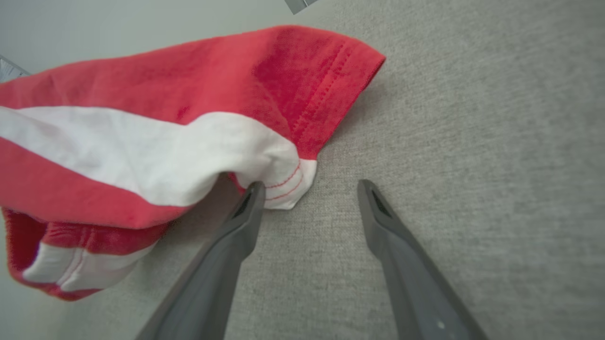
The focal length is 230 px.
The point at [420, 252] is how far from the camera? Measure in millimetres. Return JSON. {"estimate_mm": 70}
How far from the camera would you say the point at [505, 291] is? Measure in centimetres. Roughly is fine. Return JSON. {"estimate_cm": 6}
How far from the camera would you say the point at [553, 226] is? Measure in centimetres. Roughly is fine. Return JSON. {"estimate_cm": 6}
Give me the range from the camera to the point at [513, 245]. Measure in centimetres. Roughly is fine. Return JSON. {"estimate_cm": 7}
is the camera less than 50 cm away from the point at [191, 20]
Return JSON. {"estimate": false}
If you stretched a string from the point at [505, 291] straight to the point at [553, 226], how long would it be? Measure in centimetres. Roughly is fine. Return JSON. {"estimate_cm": 2}
